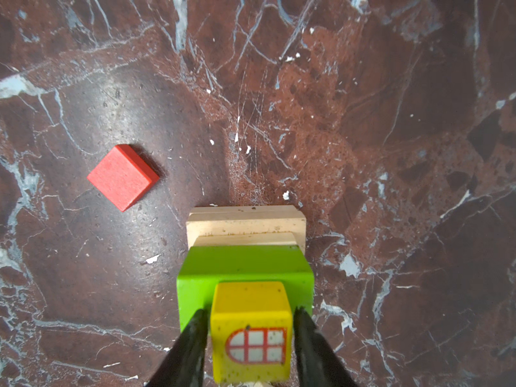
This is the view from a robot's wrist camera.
Suppose something hits the red cube seen at [121, 176] on the side next to the lime-green bar. Does the red cube seen at [121, 176] move left or right in the image? left
If the arm is centered on the red cube seen at [121, 176] and needs to be centered on the lime-green bar, does it move right or left in the camera view? right
If you spun the picture half a turn, which of the lime-green bar or the red cube seen at [121, 176] would sit lower in the frame? the red cube
